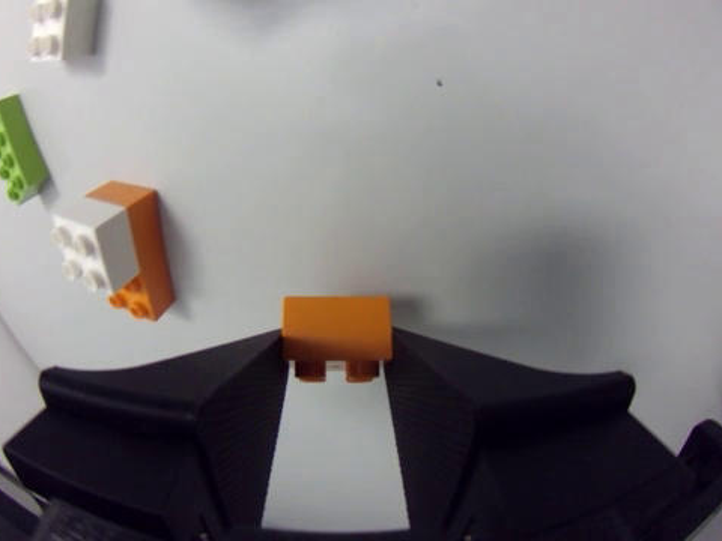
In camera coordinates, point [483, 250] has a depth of 11.1 centimetres.
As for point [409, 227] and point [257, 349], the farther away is point [409, 227].
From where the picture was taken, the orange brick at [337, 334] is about 10.2 centimetres away.
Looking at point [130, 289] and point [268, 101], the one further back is point [130, 289].
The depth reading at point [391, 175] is 10.3 centimetres.
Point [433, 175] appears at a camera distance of 10.0 centimetres.
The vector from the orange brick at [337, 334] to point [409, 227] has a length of 4.2 centimetres.
